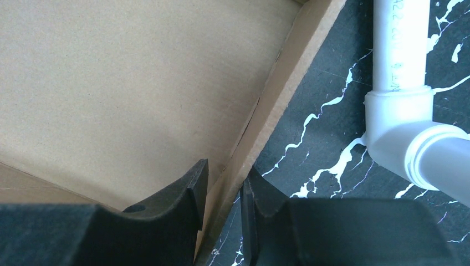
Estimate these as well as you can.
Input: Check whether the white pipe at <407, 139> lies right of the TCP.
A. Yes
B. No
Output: A.
